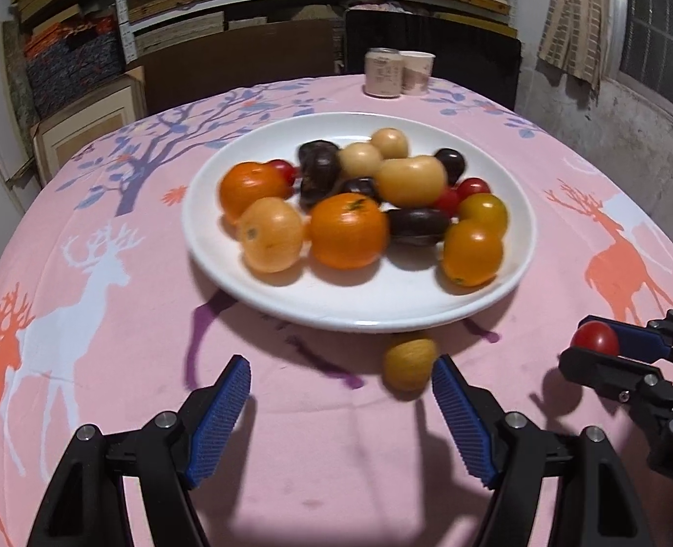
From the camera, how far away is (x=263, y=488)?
106 millimetres

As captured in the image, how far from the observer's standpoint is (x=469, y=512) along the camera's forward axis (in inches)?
3.68

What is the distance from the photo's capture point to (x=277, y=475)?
110 millimetres

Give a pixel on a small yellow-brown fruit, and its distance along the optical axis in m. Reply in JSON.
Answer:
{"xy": [410, 365], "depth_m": 0.125}

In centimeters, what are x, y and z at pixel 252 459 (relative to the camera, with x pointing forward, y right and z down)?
(11.5, -3.9, 8.5)

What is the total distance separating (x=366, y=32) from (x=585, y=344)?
4.609ft

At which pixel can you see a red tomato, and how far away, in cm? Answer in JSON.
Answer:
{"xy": [595, 337], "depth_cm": 10.3}

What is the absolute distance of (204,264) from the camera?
0.481 feet

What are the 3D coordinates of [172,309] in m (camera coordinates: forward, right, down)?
(0.169, -0.104, 0.022)

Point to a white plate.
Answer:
(360,311)

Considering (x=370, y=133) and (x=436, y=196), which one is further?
(x=370, y=133)

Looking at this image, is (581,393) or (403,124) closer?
(581,393)

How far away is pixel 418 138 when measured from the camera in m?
0.279

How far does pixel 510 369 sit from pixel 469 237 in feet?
0.257

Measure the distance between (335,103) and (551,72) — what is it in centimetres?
152.2

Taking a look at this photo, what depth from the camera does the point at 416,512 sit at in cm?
9.7

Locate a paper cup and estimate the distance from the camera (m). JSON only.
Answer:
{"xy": [418, 73], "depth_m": 0.443}

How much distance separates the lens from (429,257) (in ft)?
0.618

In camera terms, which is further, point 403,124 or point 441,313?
point 403,124

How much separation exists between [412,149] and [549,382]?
24.3 centimetres

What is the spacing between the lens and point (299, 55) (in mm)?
1039
